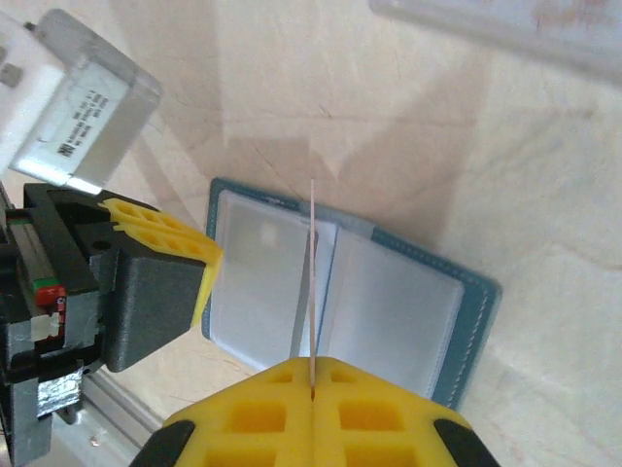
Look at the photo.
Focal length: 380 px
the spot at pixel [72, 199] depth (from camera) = 14.6 centimetres
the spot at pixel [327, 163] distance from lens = 17.8 centimetres
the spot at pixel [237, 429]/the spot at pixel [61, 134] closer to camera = the spot at pixel [237, 429]
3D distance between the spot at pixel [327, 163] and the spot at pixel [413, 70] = 5.4 centimetres
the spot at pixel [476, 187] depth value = 14.8 centimetres
